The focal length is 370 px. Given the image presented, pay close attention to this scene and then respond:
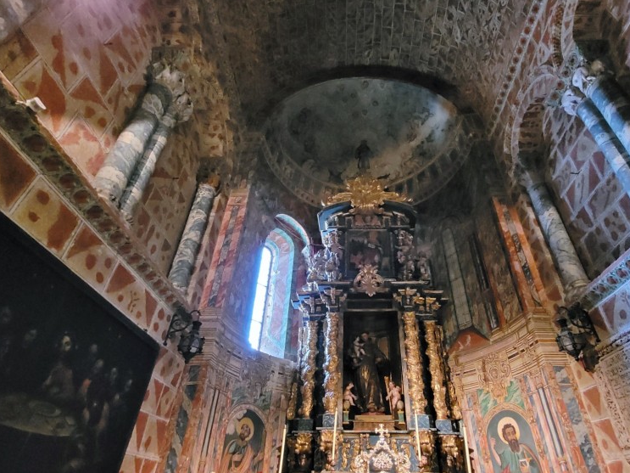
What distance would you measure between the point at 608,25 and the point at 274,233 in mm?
9781

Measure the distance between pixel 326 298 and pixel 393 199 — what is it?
13.6 ft

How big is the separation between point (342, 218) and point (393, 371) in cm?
475

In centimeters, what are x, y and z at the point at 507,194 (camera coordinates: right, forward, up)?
(510, 931, 107)

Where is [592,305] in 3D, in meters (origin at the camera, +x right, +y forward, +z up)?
(4.93, 5.98, -1.22)

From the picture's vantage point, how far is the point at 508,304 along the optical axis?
8.06m

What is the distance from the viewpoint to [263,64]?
1208cm

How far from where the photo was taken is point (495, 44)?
9684 millimetres

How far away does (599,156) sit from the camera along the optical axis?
21.6 ft

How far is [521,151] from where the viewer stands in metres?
8.77

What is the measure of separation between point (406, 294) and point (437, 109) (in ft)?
24.7

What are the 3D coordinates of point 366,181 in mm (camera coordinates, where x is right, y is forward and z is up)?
(1731, 11874, 1736)

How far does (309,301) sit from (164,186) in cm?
403

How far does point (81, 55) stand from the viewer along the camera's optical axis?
18.6 ft

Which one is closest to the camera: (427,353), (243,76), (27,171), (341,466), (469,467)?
(27,171)

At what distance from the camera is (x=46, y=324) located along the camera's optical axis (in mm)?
3854

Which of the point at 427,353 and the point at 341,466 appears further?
the point at 427,353

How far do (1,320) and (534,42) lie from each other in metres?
10.4

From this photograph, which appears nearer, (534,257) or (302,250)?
(534,257)

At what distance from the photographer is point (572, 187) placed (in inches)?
288

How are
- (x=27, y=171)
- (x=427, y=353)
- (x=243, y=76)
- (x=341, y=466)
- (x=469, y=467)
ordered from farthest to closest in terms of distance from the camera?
1. (x=243, y=76)
2. (x=427, y=353)
3. (x=341, y=466)
4. (x=469, y=467)
5. (x=27, y=171)

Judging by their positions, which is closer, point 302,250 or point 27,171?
point 27,171

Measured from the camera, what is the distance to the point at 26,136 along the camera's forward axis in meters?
3.99
